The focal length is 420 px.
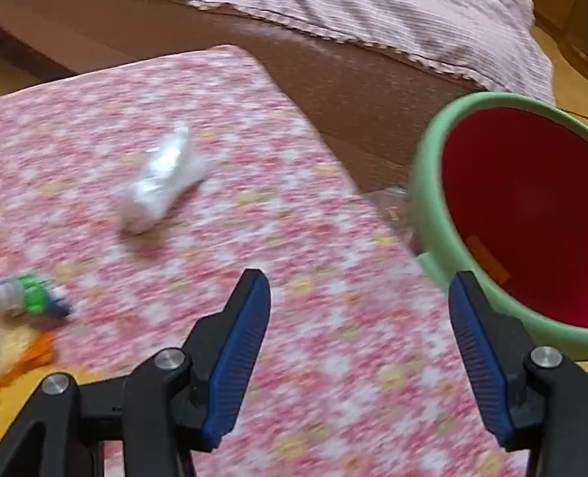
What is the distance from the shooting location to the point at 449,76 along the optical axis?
589mm

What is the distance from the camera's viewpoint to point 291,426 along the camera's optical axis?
0.180m

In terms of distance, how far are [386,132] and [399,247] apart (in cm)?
49.3

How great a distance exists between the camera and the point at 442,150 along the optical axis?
0.280m

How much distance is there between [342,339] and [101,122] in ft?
0.777

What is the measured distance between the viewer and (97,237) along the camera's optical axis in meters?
0.229

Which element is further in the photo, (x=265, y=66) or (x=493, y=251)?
(x=265, y=66)

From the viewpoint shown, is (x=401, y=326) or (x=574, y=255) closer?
(x=401, y=326)

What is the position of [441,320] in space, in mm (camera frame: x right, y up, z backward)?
(80, -47, -217)

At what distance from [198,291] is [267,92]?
0.625 ft

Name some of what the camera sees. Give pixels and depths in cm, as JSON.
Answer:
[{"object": "pink floral-cloth bench", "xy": [303, 300], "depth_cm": 22.1}]

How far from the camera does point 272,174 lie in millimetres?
273

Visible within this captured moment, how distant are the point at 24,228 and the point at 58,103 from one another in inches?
5.20

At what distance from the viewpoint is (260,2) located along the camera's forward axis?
0.673 meters

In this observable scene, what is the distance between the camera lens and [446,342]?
0.681ft

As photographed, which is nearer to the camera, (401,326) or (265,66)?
(401,326)

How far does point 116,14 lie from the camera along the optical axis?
779mm

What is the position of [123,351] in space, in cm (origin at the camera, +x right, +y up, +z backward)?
(-8.7, -5.9, -19.3)
